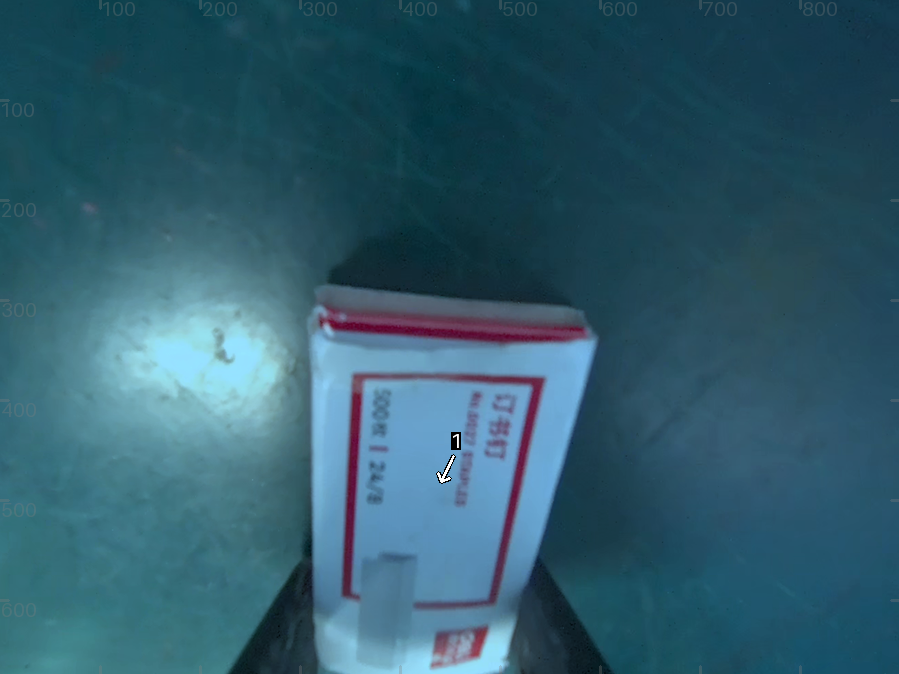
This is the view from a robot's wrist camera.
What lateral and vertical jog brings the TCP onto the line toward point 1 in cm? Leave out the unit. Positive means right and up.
(0.7, 3.4)
